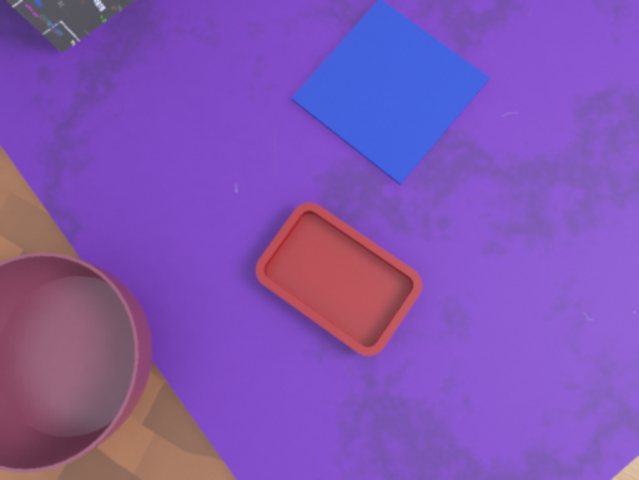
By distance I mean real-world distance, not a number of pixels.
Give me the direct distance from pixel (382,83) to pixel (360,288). 5.3in
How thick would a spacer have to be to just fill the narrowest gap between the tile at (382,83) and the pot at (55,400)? 6.2in
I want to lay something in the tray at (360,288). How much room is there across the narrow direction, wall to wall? 1.9in
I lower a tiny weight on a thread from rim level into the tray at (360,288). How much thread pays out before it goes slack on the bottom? 0.3in
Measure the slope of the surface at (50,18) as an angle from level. 90°
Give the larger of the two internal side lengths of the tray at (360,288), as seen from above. 3.2in
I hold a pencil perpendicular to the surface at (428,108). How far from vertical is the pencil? 0°
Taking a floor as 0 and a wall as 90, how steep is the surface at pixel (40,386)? 0°
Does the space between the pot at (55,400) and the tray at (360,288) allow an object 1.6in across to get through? yes
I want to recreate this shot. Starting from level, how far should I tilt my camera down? 80°
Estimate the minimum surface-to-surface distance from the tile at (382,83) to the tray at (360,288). 1.7in
